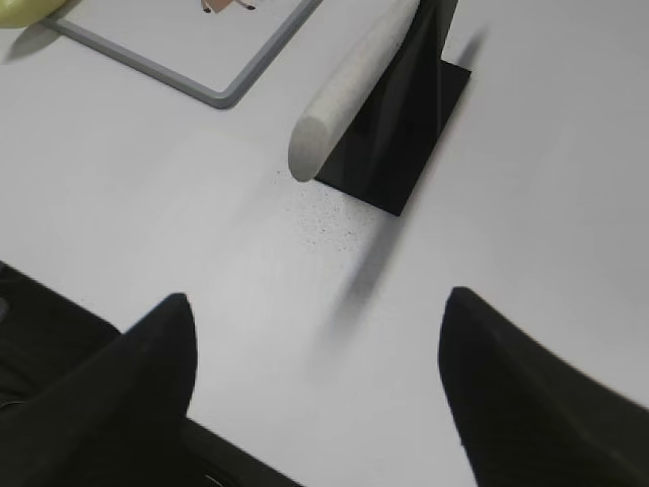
1. Could you tell me how far apart the spot at pixel column 480, row 222 and the black stand at column 400, row 153 really are (m)?
0.079 m
2. Could you tell me how far apart the spot at pixel column 111, row 332 and the spot at pixel column 132, row 260 really are (m)?
0.049 m
3. Could you tell me how far apart the spot at pixel column 521, row 290 and the spot at pixel column 312, row 247 really are (m)?
0.147 m
